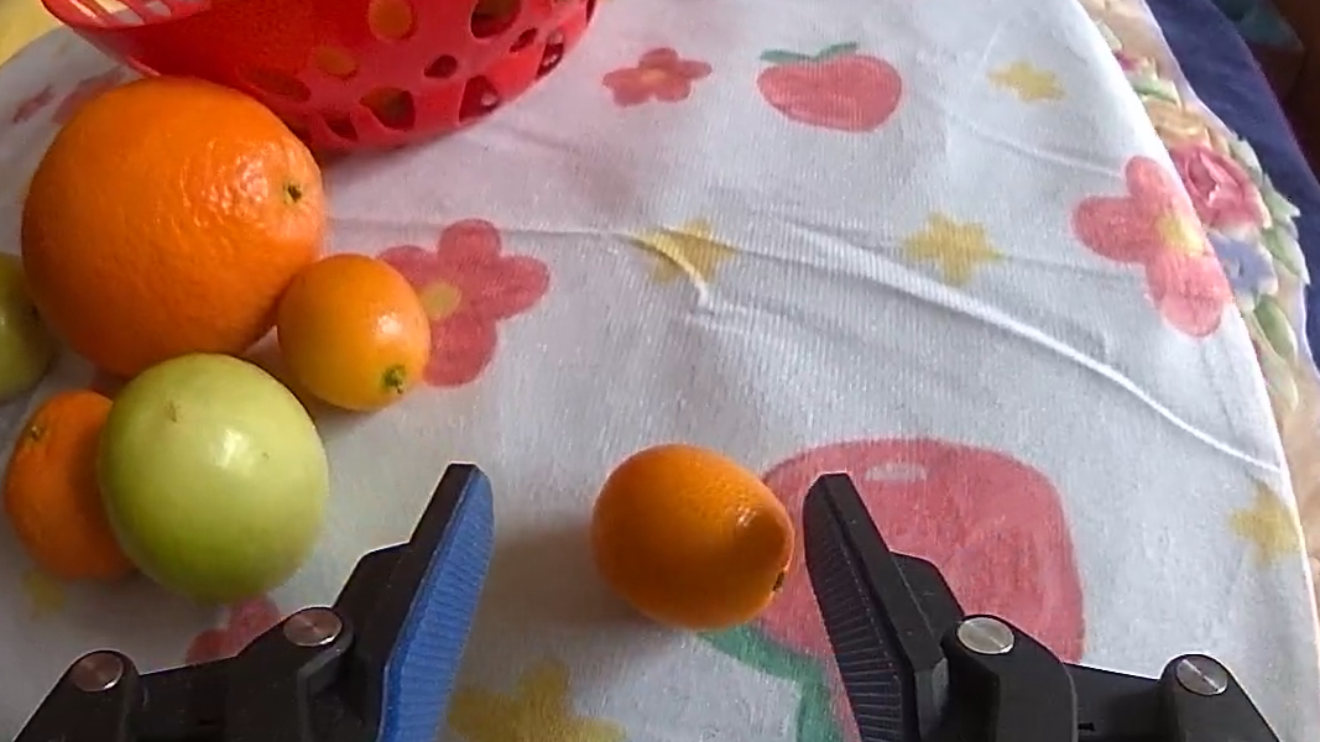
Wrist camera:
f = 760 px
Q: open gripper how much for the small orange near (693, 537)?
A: 3.6 centimeters
